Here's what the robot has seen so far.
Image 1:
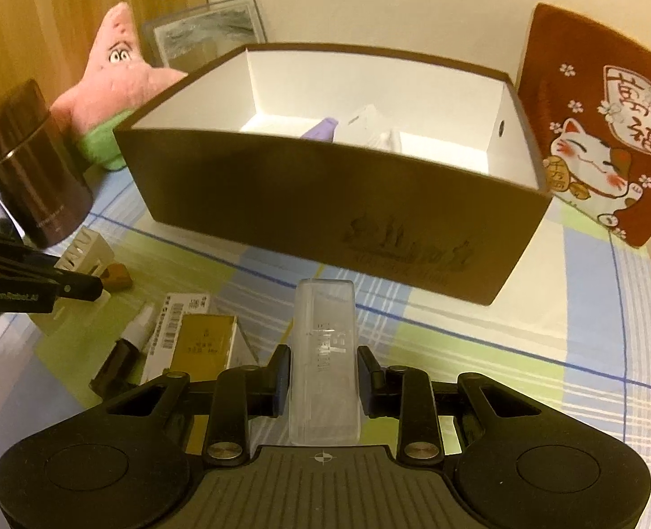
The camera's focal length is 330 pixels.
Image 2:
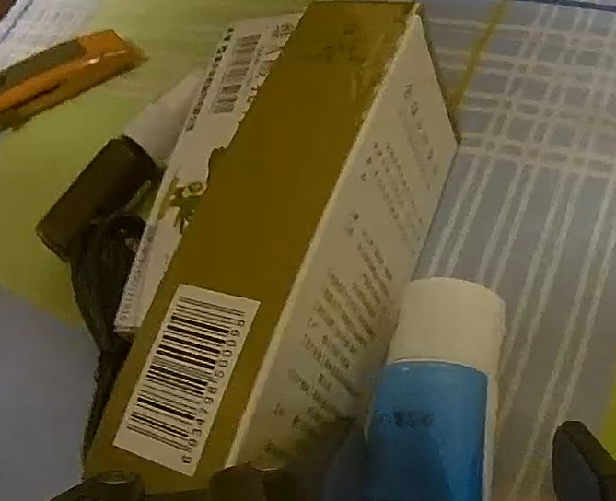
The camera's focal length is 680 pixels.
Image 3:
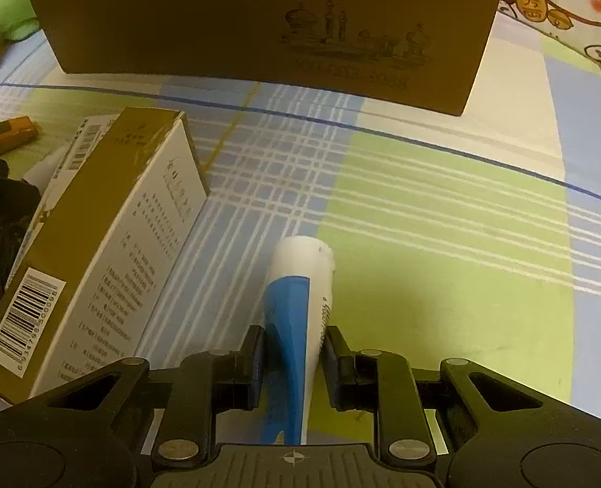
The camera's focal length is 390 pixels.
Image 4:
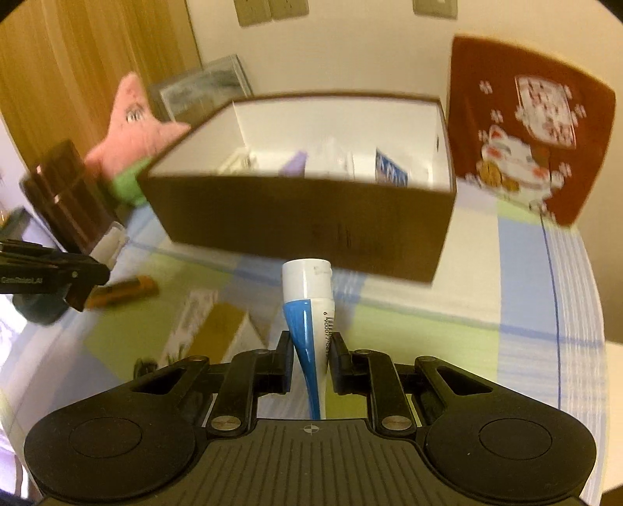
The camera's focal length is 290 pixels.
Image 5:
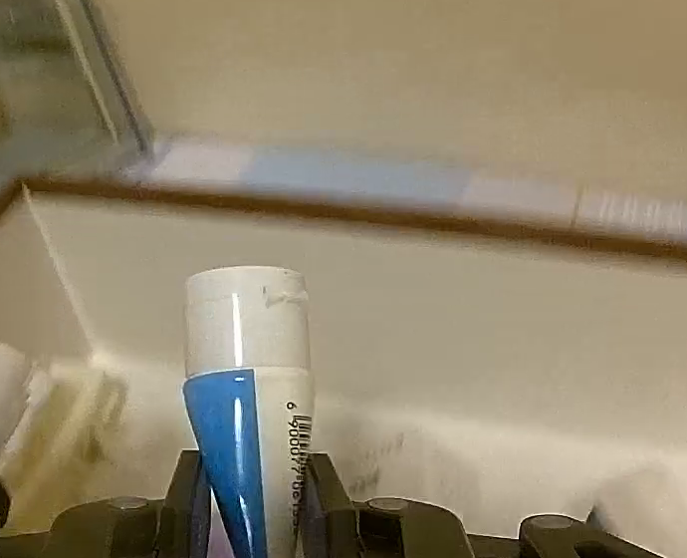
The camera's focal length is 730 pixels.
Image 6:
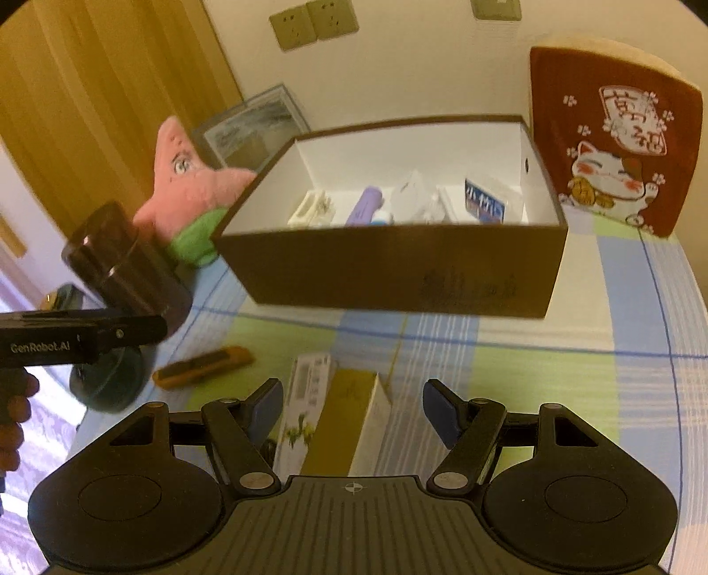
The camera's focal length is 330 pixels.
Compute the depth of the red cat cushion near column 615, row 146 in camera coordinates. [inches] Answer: 10.7 inches.
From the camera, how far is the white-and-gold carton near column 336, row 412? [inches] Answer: 9.3 inches.
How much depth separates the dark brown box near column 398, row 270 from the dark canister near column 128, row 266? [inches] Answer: 1.9 inches.
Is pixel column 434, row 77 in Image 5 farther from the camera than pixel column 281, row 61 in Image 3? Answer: Yes.
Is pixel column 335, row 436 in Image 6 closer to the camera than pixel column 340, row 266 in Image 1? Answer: Yes.
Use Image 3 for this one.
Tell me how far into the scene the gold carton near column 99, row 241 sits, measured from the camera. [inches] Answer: 5.3 inches.
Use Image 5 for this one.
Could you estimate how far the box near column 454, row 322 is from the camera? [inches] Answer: 11.4 inches.
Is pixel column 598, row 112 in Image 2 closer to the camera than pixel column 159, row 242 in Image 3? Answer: No.
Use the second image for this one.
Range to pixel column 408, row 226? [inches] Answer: 7.6 inches.
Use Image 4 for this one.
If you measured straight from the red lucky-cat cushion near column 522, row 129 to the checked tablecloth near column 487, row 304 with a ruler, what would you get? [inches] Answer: 9.3 inches.
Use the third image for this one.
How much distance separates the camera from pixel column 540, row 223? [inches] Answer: 8.0 inches.
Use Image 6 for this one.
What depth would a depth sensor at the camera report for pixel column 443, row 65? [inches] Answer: 18.6 inches.
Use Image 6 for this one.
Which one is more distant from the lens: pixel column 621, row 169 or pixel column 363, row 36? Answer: Pixel column 363, row 36.
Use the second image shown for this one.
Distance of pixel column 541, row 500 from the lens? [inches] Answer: 6.3 inches.
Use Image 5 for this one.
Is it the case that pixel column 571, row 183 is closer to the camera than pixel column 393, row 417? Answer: No.
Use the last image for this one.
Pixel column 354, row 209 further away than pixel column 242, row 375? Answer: Yes.
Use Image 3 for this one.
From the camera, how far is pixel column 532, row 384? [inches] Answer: 6.2 inches.
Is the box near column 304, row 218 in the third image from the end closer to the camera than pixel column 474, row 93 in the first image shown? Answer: Yes.
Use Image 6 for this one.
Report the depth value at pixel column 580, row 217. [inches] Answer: 14.3 inches.
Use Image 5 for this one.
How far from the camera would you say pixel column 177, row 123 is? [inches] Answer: 21.0 inches.
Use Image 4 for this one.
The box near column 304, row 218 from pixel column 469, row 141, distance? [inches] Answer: 10.9 inches.
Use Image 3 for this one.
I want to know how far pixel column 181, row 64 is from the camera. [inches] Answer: 10.4 inches.
